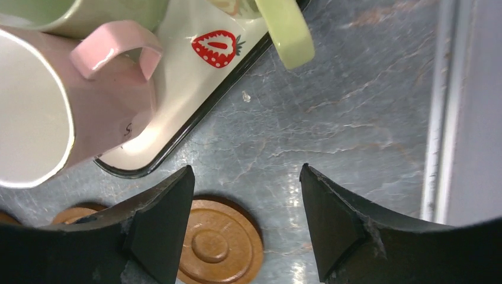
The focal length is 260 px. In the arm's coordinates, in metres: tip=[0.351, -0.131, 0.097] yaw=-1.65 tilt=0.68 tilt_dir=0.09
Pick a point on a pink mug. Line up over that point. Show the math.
Pink mug: pixel (77, 92)
Spot straight below the gripper: (260, 141)
Gap right in the picture ≈ -0.080 m
Gap up in the picture ≈ 0.046 m
Picture right, in the arm's axes = (cos(yaw), sin(yaw)) = (cos(-1.65), sin(-1.65)) = (-0.079, -0.997)
Picture up, in the arm's axes = (-sin(yaw), cos(yaw)) = (0.997, -0.079)
Move = gap right * picture right + gap up * picture up = -0.080 * (-0.079, -0.997) + 0.046 * (0.997, -0.079) = (0.052, 0.076) m
Target = tip + move = (0.351, -0.131) + (0.052, 0.076) = (0.403, -0.055) m
Distance to move = sqrt(0.052^2 + 0.076^2) = 0.092 m
Lined up before the move (within 0.02 m)? 0.092 >= 0.02, so no
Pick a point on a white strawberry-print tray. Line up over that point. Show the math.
White strawberry-print tray: pixel (208, 39)
Spot straight below the gripper: (260, 141)
Gap right in the picture ≈ -0.045 m
Gap up in the picture ≈ 0.087 m
Picture right, in the arm's axes = (cos(yaw), sin(yaw)) = (cos(-1.65), sin(-1.65)) = (-0.079, -0.997)
Picture up, in the arm's axes = (-sin(yaw), cos(yaw)) = (0.997, -0.079)
Move = gap right * picture right + gap up * picture up = -0.045 * (-0.079, -0.997) + 0.087 * (0.997, -0.079) = (0.090, 0.038) m
Target = tip + move = (0.351, -0.131) + (0.090, 0.038) = (0.441, -0.093) m
Distance to move = sqrt(0.090^2 + 0.038^2) = 0.098 m
Lined up before the move (within 0.02 m)? 0.098 >= 0.02, so no
